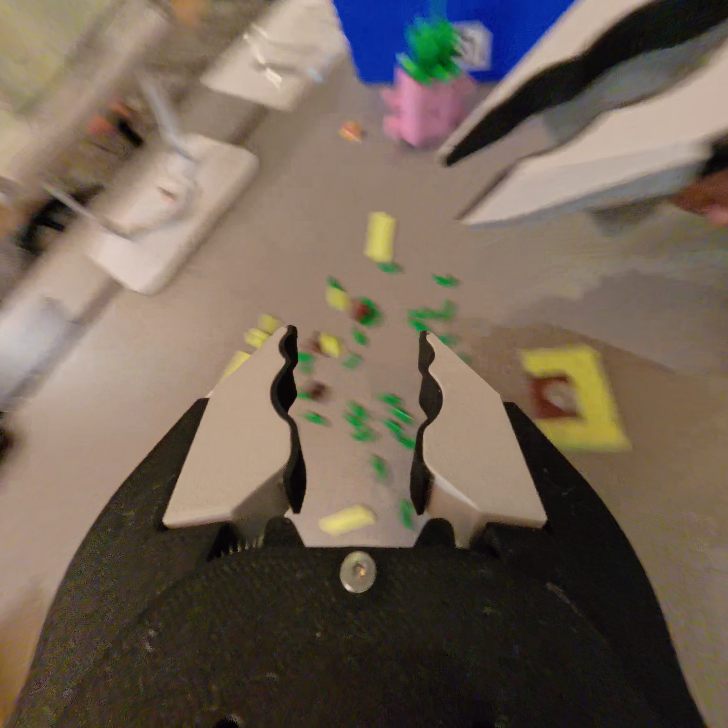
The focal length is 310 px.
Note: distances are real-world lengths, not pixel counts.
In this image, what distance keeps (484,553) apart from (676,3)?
6.54 inches

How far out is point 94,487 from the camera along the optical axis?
28.3 centimetres

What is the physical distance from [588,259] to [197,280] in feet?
1.215

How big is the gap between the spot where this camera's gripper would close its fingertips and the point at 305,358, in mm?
124

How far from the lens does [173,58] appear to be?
2304mm

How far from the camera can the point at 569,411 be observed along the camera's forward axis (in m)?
0.193

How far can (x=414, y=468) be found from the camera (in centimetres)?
8.7

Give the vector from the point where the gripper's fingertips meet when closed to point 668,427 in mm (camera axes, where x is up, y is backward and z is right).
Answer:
(-52, -26, 178)

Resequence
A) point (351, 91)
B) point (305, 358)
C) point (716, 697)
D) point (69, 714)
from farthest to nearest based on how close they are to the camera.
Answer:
point (351, 91) > point (305, 358) > point (716, 697) > point (69, 714)

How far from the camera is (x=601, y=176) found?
0.306 feet

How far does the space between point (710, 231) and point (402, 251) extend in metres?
0.213

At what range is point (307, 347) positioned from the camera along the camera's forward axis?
26.9 centimetres

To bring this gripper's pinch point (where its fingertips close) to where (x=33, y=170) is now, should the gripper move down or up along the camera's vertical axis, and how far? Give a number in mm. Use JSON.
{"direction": "up", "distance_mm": 134}

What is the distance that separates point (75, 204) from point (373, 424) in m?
0.376

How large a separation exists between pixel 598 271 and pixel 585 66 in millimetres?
153

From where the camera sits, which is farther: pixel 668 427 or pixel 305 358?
pixel 305 358

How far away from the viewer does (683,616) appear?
0.151m

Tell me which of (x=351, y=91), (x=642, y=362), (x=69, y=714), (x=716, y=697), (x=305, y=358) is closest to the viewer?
(x=69, y=714)

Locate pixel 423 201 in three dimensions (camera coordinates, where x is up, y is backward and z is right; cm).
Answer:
(15.4, -28.9, 5.6)

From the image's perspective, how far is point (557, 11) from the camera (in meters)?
0.245

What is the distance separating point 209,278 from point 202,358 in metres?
0.096

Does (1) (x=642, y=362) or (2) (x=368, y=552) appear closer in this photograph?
(2) (x=368, y=552)

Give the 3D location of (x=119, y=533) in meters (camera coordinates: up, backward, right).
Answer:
(-0.033, -0.059, -0.047)

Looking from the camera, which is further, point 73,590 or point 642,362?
point 642,362

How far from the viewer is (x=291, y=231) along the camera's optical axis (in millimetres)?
325

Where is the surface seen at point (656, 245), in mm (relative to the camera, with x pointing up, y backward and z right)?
(83, -215, 206)

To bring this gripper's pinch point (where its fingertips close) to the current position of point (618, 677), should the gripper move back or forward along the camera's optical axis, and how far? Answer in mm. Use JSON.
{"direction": "back", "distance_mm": 113}
